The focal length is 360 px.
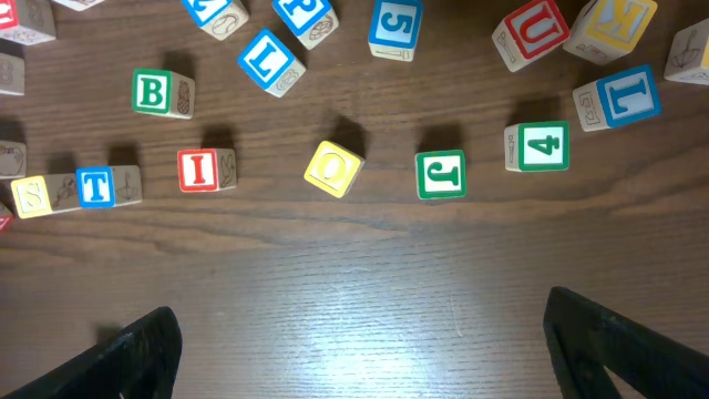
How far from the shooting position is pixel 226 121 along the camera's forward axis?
0.28 m

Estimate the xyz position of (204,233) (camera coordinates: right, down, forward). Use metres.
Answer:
(-0.119, 0.029, 0.290)

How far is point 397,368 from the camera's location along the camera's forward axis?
28.0 centimetres

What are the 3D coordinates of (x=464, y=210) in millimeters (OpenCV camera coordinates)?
(83, 9, 261)

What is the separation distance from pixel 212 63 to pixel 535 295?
11.72 inches

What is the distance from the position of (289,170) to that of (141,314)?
183 millimetres

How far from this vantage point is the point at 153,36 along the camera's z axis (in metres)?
0.28

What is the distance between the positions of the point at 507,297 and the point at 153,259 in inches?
11.19

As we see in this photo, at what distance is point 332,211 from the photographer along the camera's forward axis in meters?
0.27

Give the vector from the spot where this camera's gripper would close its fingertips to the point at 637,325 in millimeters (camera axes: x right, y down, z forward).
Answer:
(57, -9, -24)

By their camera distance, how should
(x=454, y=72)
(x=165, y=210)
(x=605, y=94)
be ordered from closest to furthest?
(x=605, y=94)
(x=454, y=72)
(x=165, y=210)

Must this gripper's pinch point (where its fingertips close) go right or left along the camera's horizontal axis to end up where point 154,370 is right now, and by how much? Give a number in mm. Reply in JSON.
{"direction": "left", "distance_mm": 46}

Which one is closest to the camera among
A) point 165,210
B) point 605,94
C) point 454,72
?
point 605,94

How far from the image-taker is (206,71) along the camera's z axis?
0.28 meters

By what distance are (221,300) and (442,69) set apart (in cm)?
24.9

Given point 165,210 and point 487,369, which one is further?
point 165,210

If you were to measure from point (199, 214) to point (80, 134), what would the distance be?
123 millimetres

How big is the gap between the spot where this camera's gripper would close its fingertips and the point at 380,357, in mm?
208

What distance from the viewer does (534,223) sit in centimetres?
25.6

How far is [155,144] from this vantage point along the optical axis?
0.29 metres

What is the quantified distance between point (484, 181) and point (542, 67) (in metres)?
0.09

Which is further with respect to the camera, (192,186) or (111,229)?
(111,229)

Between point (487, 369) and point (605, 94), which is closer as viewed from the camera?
point (605, 94)

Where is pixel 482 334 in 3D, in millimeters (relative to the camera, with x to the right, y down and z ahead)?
(99, 102, 268)

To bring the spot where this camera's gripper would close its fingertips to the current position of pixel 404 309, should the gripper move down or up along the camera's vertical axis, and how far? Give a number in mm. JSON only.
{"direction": "down", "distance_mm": 51}

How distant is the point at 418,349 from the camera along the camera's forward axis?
0.28 metres

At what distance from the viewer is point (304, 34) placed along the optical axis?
9.34 inches
